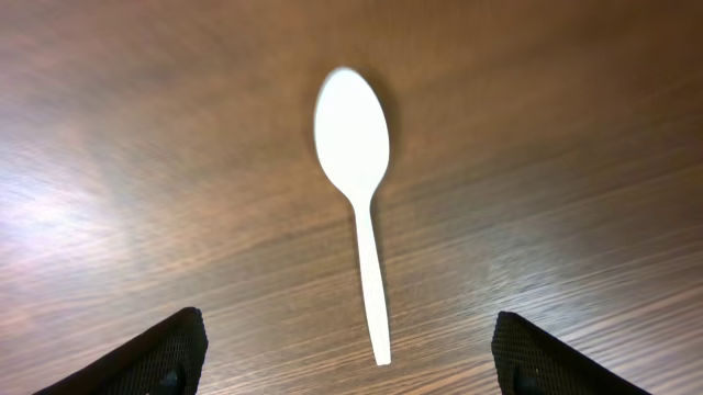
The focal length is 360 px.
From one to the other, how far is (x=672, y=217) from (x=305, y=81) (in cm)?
22.6

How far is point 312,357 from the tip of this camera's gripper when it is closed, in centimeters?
13.2

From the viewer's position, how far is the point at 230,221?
19.7 centimetres

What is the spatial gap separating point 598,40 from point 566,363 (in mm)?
196

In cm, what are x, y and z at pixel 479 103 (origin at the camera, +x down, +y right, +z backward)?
(-5.1, 7.2, -19.4)

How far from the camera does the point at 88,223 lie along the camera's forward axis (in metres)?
0.193

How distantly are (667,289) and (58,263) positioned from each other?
355 millimetres

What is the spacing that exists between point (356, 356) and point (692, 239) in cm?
21.1

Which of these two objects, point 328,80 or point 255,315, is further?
point 255,315

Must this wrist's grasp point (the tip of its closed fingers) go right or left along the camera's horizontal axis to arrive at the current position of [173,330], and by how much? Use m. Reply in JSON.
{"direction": "left", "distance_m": 0.039}

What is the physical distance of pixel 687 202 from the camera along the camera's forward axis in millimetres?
206

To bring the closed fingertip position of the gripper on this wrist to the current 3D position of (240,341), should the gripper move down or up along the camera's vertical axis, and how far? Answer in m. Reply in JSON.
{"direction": "down", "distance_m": 0.050}

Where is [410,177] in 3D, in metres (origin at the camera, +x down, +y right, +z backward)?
(-0.011, 0.034, -0.197)

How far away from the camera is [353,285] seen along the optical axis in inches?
8.07

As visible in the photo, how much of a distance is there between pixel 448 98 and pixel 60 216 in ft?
0.723

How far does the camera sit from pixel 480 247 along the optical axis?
20.5 centimetres

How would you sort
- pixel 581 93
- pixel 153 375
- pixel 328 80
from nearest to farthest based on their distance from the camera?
pixel 153 375, pixel 328 80, pixel 581 93

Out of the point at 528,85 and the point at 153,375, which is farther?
the point at 528,85

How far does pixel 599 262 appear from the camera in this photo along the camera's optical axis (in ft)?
0.687

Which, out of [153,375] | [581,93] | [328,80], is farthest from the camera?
[581,93]

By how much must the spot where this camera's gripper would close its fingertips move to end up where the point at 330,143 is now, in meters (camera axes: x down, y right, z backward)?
(-0.062, -0.009, -0.085)

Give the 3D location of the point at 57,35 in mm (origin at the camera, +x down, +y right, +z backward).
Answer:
(-82, -148, -179)

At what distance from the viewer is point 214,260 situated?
7.84 inches

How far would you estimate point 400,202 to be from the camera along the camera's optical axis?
7.84 inches

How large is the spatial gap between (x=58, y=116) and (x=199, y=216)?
88 millimetres

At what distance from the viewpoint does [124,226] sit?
7.65 inches

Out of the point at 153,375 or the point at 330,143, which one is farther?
the point at 330,143
